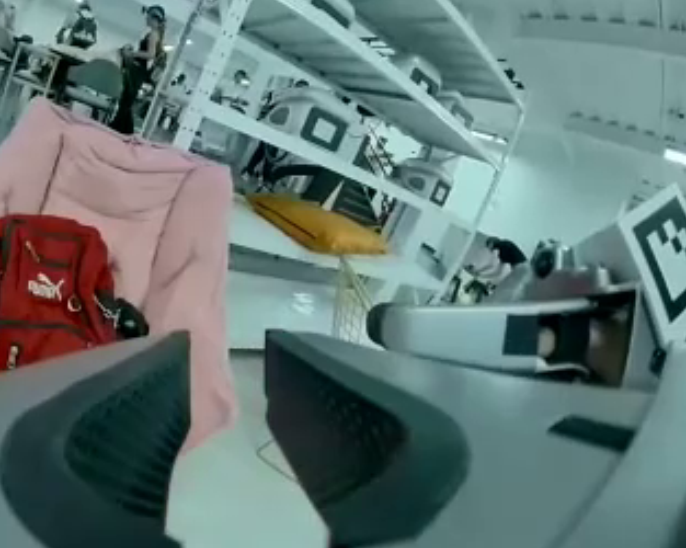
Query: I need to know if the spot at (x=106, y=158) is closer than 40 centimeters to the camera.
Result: nope
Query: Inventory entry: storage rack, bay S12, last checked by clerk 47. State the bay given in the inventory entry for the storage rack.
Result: The storage rack is listed in bay S12.
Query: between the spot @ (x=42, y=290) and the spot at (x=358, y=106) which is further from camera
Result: the spot at (x=358, y=106)
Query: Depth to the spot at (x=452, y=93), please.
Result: 172 centimeters
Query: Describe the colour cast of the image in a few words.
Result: Cool, greenish-teal tint
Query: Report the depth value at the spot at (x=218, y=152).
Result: 299 centimeters
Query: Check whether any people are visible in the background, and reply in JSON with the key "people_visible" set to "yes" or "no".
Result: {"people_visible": "yes"}
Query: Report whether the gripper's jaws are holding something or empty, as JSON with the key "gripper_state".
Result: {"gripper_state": "empty"}
